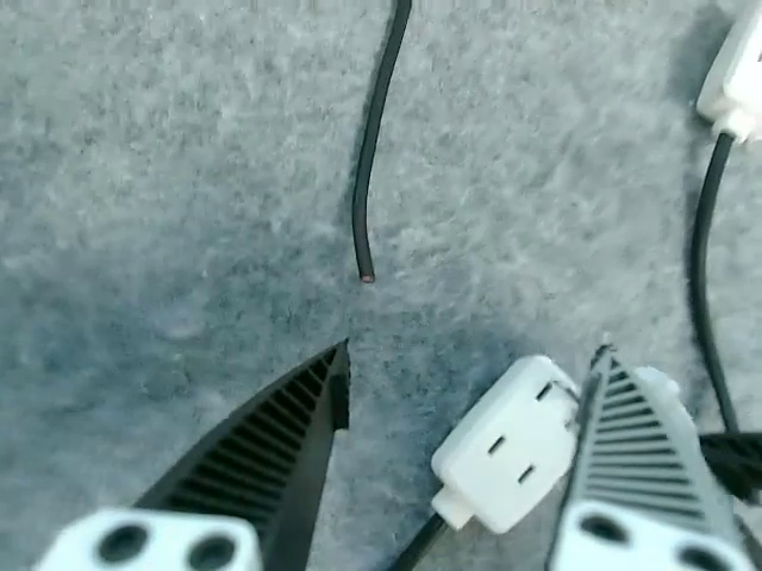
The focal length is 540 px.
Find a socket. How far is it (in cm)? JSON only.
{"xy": [506, 458], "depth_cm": 17.1}
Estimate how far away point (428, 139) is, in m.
0.238
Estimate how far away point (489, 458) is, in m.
0.172
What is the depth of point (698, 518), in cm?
7.3
